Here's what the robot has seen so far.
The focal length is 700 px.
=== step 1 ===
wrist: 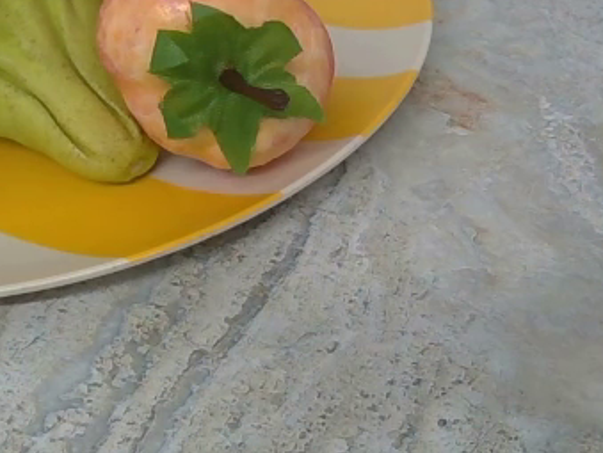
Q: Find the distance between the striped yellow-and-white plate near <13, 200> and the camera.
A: About 0.194 metres
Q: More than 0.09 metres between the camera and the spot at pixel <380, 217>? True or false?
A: True
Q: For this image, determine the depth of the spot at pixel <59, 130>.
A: About 0.185 metres
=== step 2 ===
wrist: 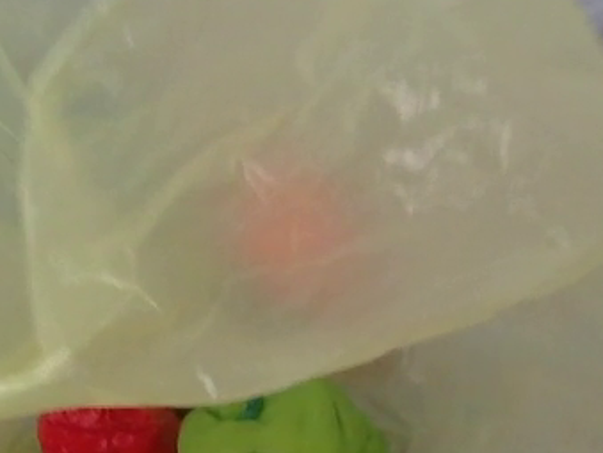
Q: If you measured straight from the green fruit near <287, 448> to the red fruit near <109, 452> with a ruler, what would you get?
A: About 0.079 metres
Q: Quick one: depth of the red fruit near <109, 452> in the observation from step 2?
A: About 0.260 metres
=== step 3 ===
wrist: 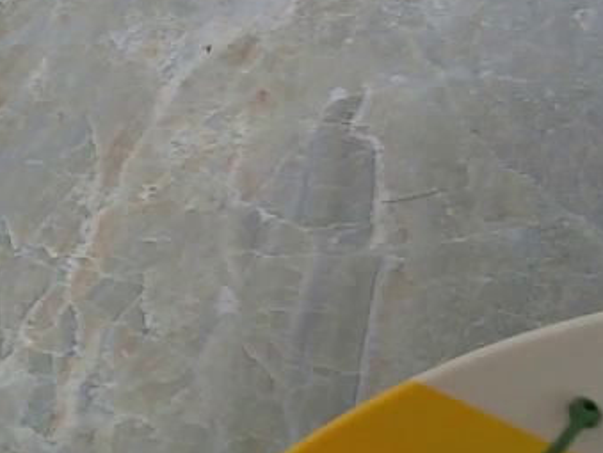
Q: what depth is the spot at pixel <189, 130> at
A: About 0.157 metres
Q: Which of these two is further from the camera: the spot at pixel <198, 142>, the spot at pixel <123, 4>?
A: The spot at pixel <123, 4>
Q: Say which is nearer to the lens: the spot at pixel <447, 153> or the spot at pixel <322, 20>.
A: The spot at pixel <447, 153>
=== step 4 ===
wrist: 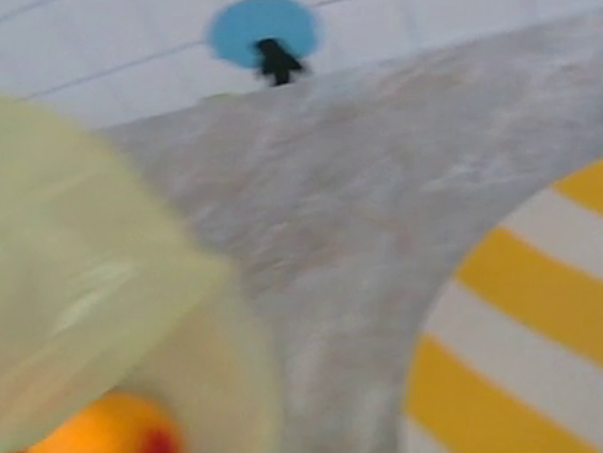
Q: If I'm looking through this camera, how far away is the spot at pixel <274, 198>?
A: About 0.438 metres
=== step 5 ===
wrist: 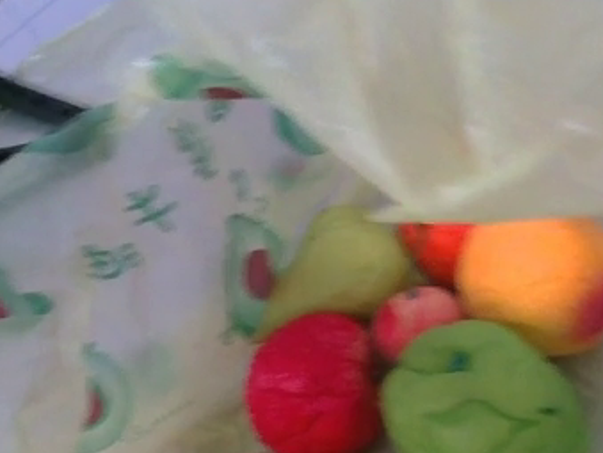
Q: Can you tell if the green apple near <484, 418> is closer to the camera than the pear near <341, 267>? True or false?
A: True
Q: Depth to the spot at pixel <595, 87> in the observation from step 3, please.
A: About 0.129 metres
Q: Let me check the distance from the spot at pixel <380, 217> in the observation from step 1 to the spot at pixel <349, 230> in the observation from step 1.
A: About 0.009 metres
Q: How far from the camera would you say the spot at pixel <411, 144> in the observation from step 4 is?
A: About 0.412 metres
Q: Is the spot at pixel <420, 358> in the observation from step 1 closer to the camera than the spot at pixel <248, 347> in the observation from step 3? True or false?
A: False
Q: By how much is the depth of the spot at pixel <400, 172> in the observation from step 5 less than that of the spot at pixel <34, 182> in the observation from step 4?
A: 0.051 metres
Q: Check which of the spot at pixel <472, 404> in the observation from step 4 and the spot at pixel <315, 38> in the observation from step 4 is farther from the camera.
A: The spot at pixel <315, 38> in the observation from step 4
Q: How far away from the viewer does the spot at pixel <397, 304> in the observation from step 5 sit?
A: About 0.309 metres
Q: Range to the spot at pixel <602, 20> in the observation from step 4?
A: About 0.410 metres
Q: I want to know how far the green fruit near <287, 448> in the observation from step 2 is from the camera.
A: About 0.223 metres
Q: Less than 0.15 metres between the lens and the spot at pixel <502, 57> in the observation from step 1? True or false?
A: False
